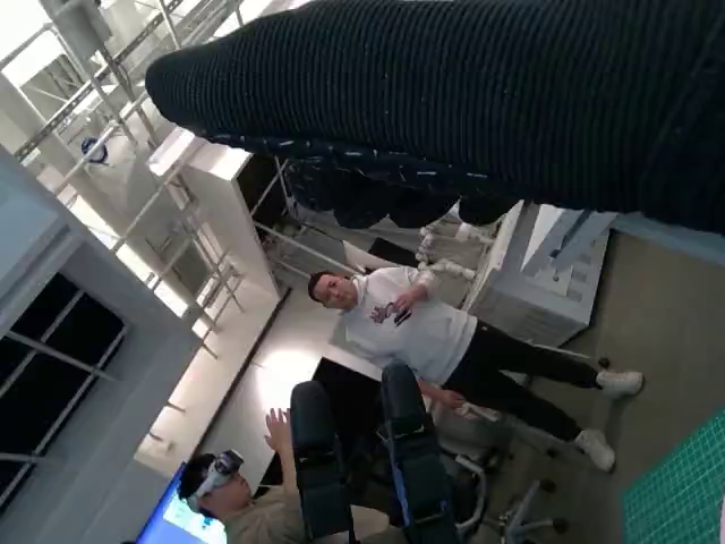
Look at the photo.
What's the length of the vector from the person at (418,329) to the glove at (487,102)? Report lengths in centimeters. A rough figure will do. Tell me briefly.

The distance is about 150 centimeters.

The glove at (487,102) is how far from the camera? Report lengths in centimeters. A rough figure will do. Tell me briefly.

Somewhere near 7 centimeters.

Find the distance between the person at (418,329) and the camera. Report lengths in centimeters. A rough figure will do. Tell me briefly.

I'd say 154 centimeters.

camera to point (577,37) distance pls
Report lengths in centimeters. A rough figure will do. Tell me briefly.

Estimated at 6 centimeters.

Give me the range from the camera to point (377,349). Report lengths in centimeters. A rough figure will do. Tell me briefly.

The camera is 159 centimeters from point (377,349).

